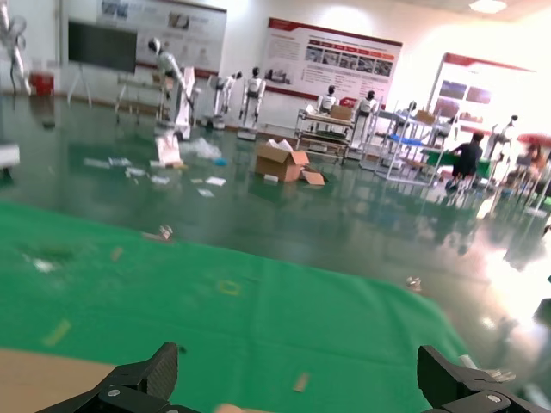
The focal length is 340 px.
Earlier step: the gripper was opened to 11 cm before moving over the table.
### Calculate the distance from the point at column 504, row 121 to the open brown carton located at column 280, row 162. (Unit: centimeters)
489 centimeters.

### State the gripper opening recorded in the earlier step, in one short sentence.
The gripper was opened to 11 cm.

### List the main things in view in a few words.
Robots, cardboard box, screen, wall posters, carts, green cloth, gripper jaws

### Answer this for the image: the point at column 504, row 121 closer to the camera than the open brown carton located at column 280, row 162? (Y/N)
N.

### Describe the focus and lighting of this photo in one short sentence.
The photo is somewhat blurry, with bright, washed-out light on the right side.

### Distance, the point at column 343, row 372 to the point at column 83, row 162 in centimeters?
384 centimeters.

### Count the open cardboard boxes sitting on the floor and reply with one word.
One

